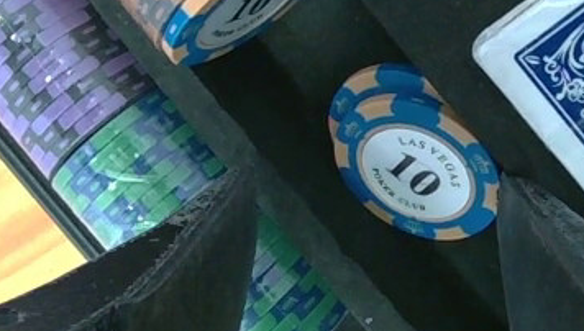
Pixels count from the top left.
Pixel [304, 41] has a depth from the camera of 16.6 cm.
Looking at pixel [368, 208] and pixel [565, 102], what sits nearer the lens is pixel [565, 102].
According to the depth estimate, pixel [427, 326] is 16.2 cm from the camera.
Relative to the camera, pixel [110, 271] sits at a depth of 9.5 cm.
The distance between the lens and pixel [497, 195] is 14.7 cm.
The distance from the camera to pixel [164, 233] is 10.8 cm.
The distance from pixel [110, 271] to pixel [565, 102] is 7.6 cm.
